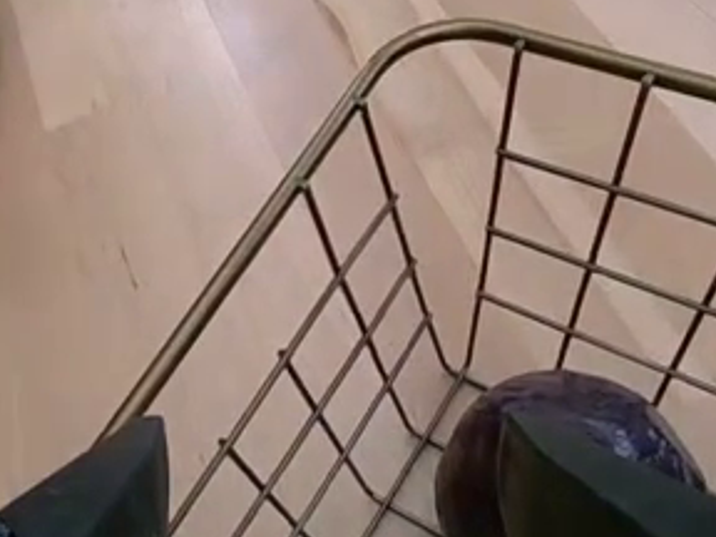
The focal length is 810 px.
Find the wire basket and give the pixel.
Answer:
(622, 349)

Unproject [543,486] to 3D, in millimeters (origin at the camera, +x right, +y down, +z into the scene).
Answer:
(21, 25, 93)

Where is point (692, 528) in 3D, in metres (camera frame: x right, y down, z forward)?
(0.030, 0.024, 0.077)

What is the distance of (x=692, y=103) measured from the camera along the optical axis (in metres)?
0.32

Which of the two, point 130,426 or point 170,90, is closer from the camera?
point 130,426

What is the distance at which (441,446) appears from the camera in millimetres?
263

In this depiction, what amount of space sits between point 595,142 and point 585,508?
253 millimetres

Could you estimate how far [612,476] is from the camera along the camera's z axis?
89 mm

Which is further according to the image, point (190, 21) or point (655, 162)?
point (190, 21)

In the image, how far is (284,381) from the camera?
28.2 cm

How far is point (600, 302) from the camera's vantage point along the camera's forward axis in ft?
0.93

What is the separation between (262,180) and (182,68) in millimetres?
81

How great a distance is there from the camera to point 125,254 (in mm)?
319

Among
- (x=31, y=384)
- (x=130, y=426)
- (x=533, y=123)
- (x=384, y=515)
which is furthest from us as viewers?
(x=533, y=123)

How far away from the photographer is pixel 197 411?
0.28 meters

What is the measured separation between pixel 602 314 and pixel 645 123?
0.273ft

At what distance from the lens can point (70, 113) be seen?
0.37 meters

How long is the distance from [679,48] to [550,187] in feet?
0.27
